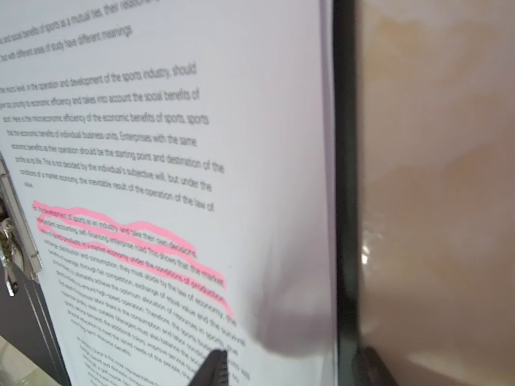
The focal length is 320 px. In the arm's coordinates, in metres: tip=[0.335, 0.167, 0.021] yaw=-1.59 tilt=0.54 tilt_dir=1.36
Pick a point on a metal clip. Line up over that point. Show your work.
Metal clip: pixel (8, 226)
Where the gripper would land: (302, 340)
Gap right in the picture ≈ -0.203 m
Gap up in the picture ≈ -0.014 m (as if seen from straight overhead; perspective puts the point's pixel above the landing spot)
Picture right, in the arm's axes = (cos(yaw), sin(yaw)) = (cos(-1.59), sin(-1.59)) = (-0.019, -1.000)
Picture up, in the arm's axes = (-sin(yaw), cos(yaw)) = (1.000, -0.019)
Move = gap right · picture right + gap up · picture up = -0.203 · (-0.019, -1.000) + (-0.014) · (1.000, -0.019) = (-0.010, 0.203) m
Target = tip + move = (0.335, 0.167) + (-0.010, 0.203) = (0.325, 0.370) m
Distance to move = √((-0.010)² + 0.203²) = 0.203 m
Lined up to begin with (within 0.02 m)? 0.203 ≥ 0.02, so no
